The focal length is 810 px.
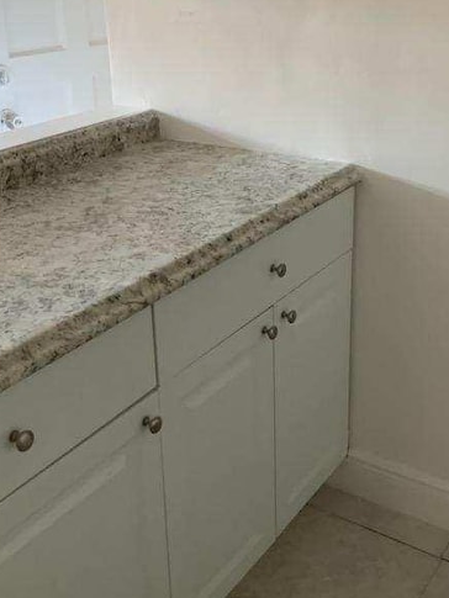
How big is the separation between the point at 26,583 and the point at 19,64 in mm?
1995

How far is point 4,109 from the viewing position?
8.77 feet

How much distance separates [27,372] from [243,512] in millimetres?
757

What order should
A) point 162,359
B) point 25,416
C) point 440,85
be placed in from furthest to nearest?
point 440,85 → point 162,359 → point 25,416

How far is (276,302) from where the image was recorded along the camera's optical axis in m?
1.60

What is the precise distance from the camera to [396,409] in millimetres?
1979

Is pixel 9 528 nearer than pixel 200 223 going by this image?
Yes

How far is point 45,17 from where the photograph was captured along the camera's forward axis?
2746 millimetres

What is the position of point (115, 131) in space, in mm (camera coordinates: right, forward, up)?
(-258, 1892, 397)

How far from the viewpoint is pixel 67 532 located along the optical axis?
118cm

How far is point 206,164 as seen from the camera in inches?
71.4

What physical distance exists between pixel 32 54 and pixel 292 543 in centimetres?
180

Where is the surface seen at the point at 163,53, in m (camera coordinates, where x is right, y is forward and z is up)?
(-0.15, 1.94, 0.60)

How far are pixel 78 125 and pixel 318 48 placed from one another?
1.89 ft

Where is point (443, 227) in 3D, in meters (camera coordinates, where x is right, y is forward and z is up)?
(0.47, 1.74, 0.16)

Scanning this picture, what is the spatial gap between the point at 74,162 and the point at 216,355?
0.63m

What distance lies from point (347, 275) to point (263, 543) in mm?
622

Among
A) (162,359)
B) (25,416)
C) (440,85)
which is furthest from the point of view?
(440,85)

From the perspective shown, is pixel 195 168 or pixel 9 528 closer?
pixel 9 528

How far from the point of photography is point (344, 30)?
1686mm

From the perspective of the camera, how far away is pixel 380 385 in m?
1.98

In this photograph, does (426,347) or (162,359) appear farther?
(426,347)

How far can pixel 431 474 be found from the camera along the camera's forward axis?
6.53 ft
